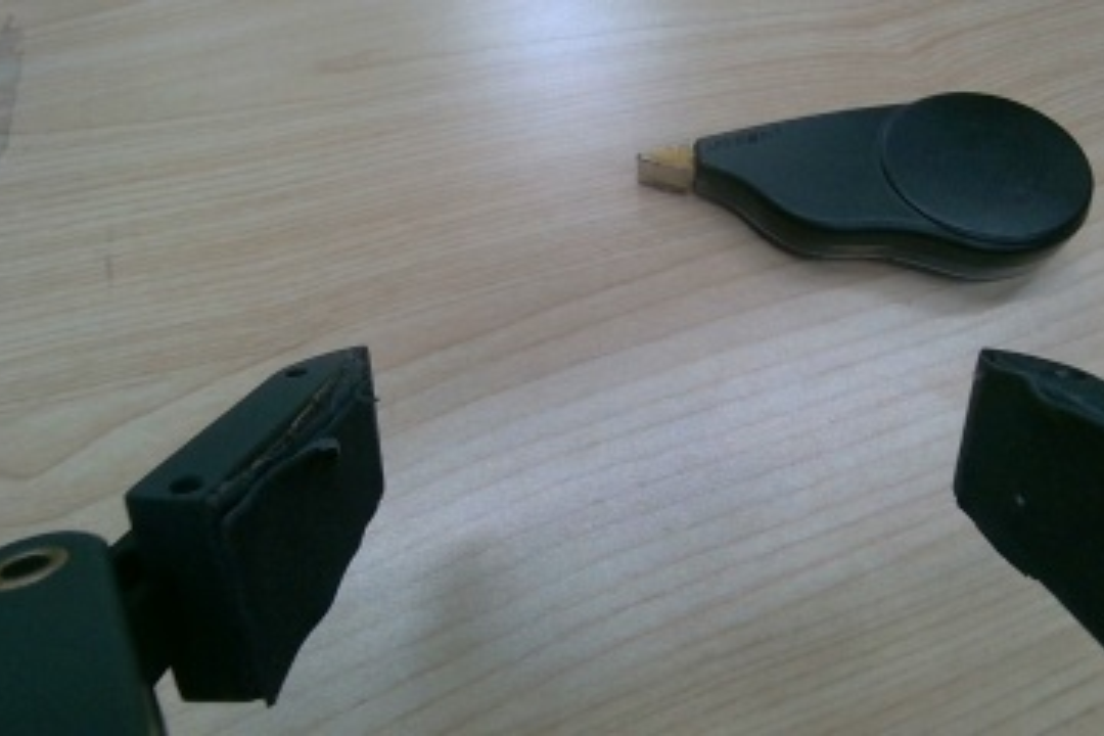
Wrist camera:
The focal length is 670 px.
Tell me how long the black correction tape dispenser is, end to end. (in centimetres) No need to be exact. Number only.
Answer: 9
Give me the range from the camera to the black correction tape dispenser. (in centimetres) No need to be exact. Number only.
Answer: 15
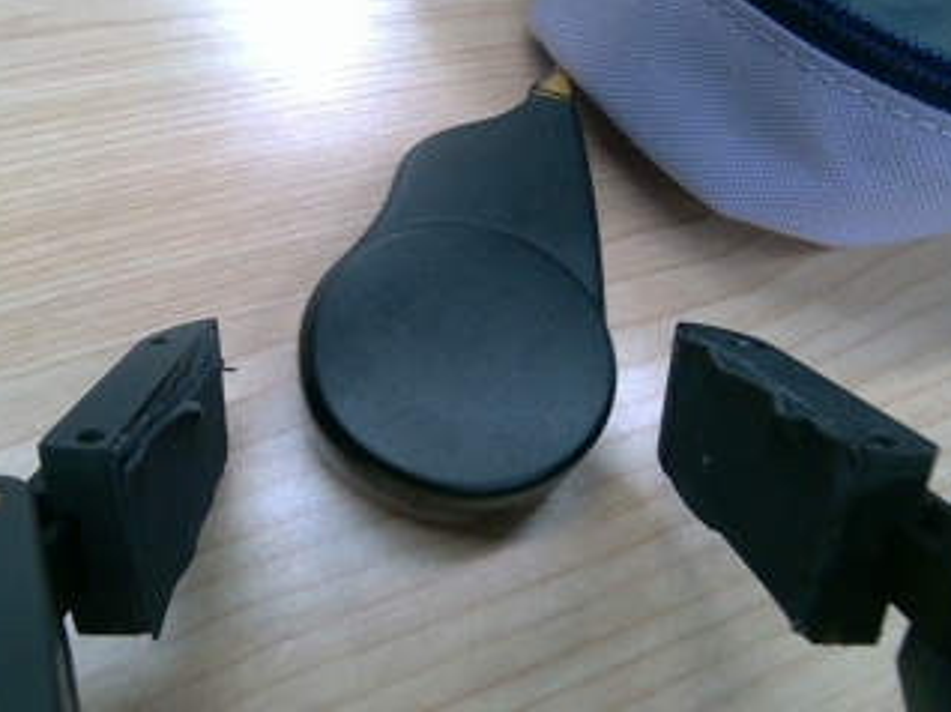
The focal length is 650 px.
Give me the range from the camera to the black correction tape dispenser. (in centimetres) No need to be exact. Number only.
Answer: 9
